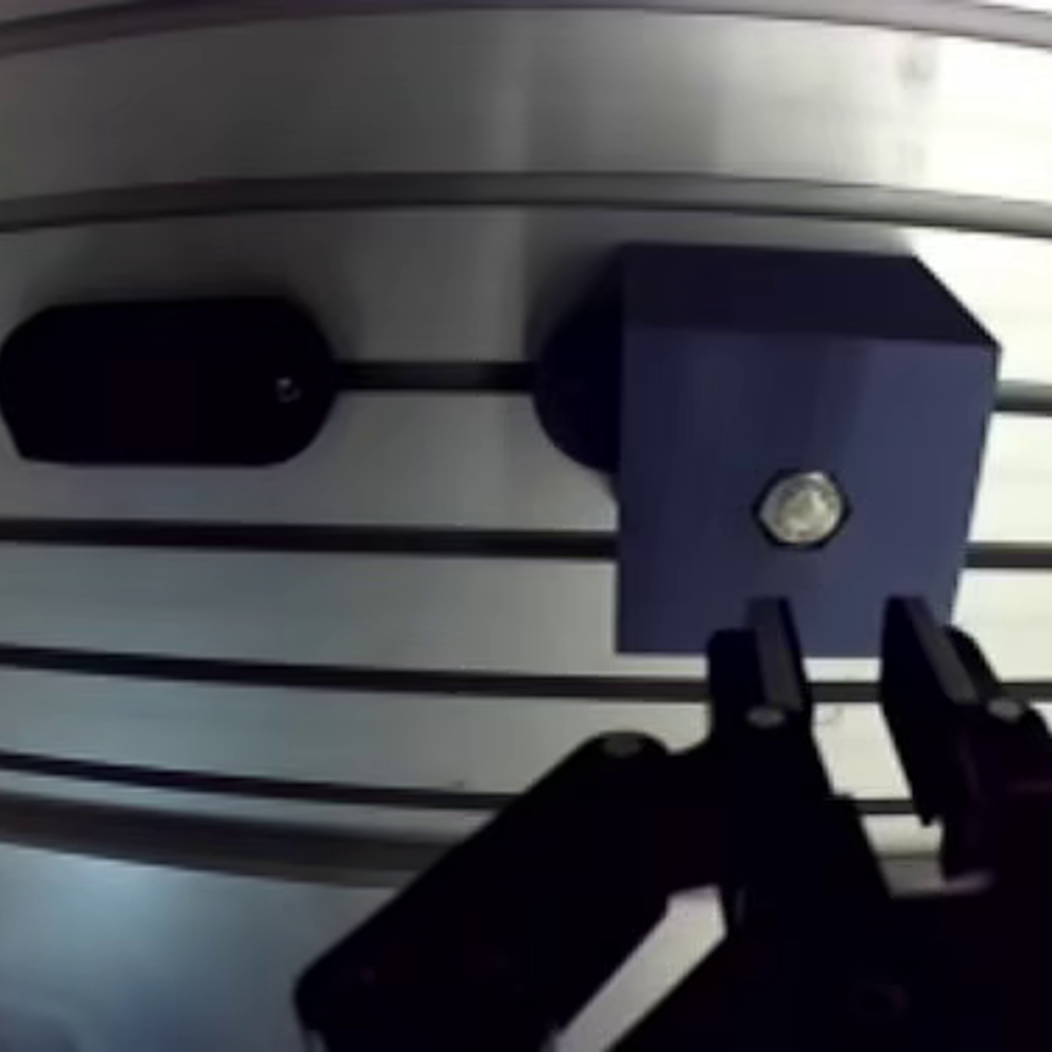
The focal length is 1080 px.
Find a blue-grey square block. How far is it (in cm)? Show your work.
Location: (809, 356)
Opposite edges: (622, 450), (980, 450)
Apparent size = 980 − 622 = 358 px
Physical size ≈ 7.2 cm
Depth = focal length × physical size / apparent size = 1080 × 7.2 / 358 = 21.7 cm
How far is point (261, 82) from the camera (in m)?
0.237
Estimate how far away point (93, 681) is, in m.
0.327
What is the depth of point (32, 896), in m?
0.364
